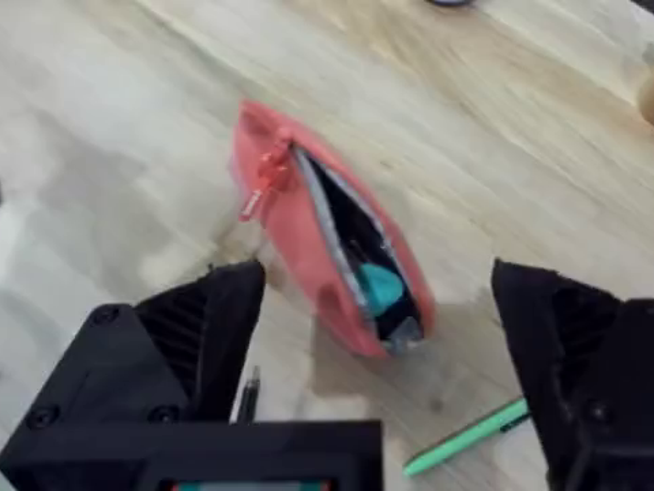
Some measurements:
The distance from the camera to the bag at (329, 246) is 33.9 cm.
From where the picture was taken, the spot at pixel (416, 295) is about 34.2 cm away.
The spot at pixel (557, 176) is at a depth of 41.5 cm.
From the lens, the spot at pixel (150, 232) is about 45.7 cm away.
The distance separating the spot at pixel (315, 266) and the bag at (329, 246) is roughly 3.5 cm.
